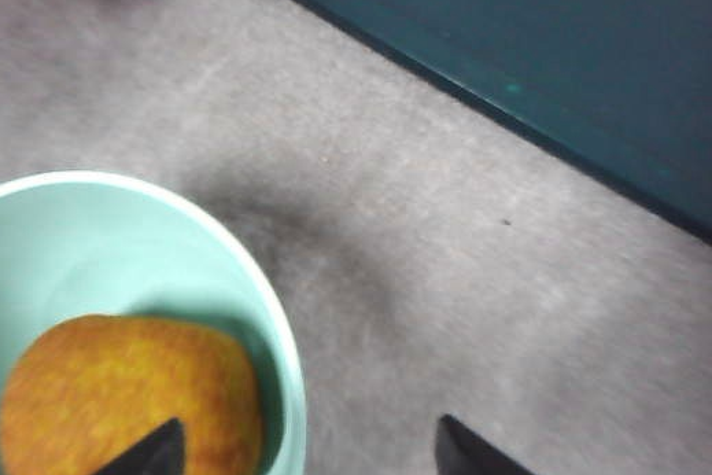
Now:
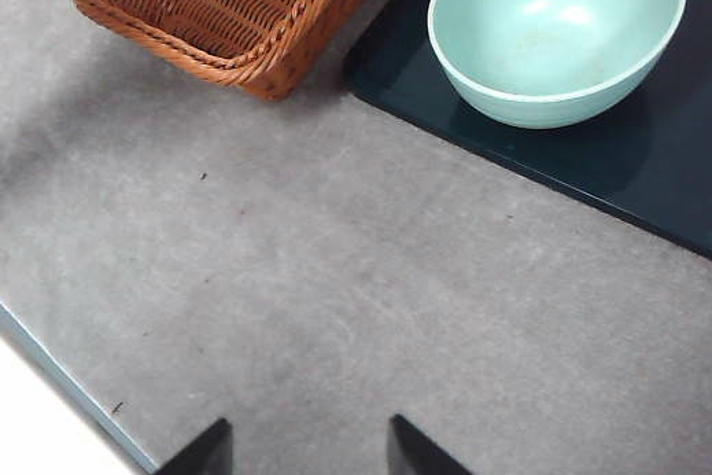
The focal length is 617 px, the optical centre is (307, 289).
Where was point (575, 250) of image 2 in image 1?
[620, 295]
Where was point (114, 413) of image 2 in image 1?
out of view
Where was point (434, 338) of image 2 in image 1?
[372, 448]
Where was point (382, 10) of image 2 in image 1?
out of view
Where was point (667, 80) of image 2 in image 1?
out of view
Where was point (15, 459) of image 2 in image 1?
out of view
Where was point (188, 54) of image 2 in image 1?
out of view
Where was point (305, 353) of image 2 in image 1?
hidden
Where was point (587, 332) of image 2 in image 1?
[637, 454]
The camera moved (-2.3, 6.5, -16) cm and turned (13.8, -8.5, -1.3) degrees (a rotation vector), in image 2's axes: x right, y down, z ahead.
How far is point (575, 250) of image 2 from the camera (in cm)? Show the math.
Same point in image 1: (620, 295)
Lens distortion: small
Corrected for the turn = (620, 295) rotated by (-13.8, 8.5, 1.3) degrees = (758, 465)
Shift in y = 465 − 250 = 215 px
Pixels from centre = 465 − 289 = 176 px
Depth = (focal length × move down − pixels from centre × move ahead) / shift = (617 × 6.5 − 176 × (-16)) / 215 = (4010.5 − (-2816)) / 215 = 6826.5 / 215 = 31.8 cm
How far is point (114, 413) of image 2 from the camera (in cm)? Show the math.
Same point in image 1: out of view, so can't triangulate
Estimated depth ≈ 36.4 cm
